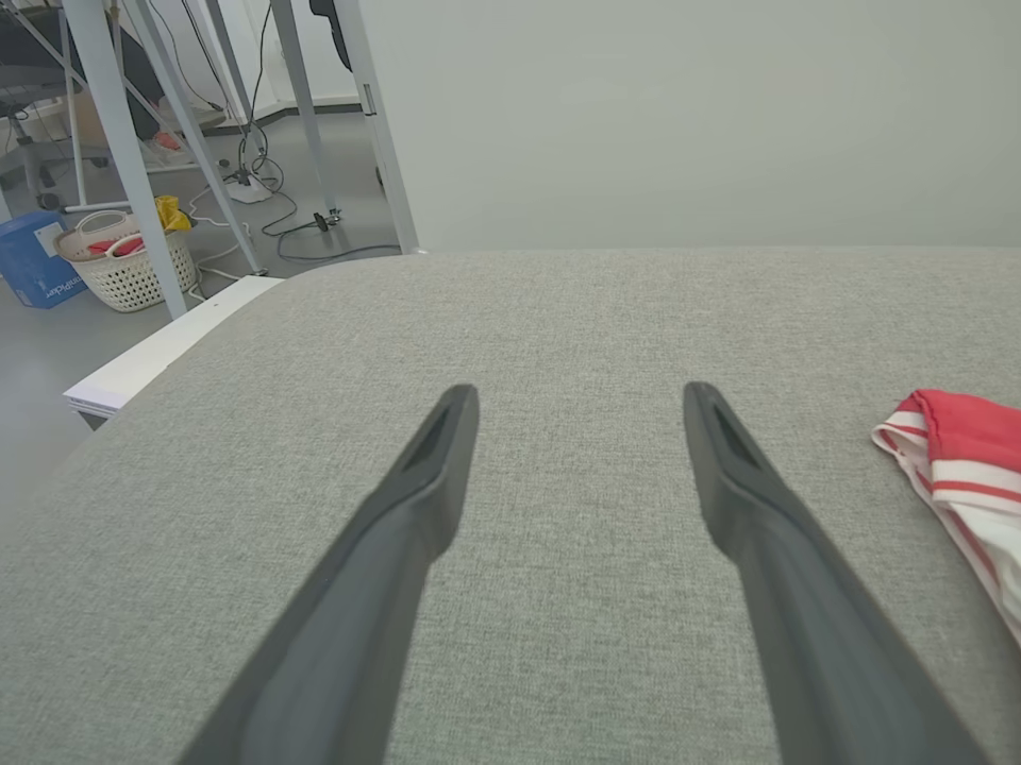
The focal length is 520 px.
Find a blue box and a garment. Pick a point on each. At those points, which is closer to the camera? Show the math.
Blue box: at (42, 277), depth ~ 123.3 cm
Garment: at (968, 444), depth ~ 19.4 cm
Comparison: 19.4 < 123.3
Answer: garment
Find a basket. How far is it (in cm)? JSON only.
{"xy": [117, 274], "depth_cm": 114.4}
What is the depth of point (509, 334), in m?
0.319
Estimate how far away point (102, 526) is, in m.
0.236
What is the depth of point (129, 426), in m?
0.301
